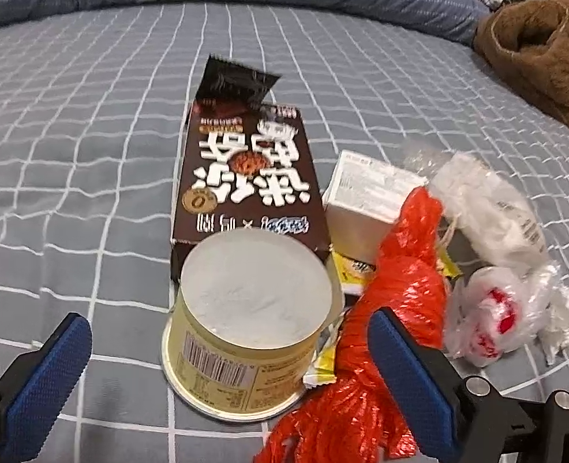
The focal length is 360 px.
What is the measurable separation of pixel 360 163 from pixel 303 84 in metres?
0.230

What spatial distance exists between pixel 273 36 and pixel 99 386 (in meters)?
0.612

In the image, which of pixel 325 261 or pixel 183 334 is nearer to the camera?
pixel 183 334

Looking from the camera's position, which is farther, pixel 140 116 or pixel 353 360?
pixel 140 116

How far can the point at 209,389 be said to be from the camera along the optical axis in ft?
0.493

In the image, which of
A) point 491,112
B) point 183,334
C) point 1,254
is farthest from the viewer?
point 491,112

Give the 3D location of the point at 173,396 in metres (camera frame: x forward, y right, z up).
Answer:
(0.165, -0.055, -0.087)

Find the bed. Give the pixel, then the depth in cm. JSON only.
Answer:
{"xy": [1, 189], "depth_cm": 23.7}

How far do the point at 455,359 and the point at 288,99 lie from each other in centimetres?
32.6

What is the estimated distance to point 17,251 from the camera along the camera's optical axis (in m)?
0.199

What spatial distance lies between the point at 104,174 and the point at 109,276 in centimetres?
10.9

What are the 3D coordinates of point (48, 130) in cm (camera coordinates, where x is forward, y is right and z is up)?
(29.7, -24.1, 10.5)

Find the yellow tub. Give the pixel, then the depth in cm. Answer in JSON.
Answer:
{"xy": [252, 333], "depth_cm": 13.2}

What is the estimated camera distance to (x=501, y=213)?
216mm

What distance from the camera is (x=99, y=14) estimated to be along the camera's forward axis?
0.622 meters

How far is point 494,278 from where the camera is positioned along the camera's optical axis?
195 millimetres

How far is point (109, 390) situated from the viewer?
0.514 ft

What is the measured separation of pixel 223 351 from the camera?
131 millimetres

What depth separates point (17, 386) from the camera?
62 mm
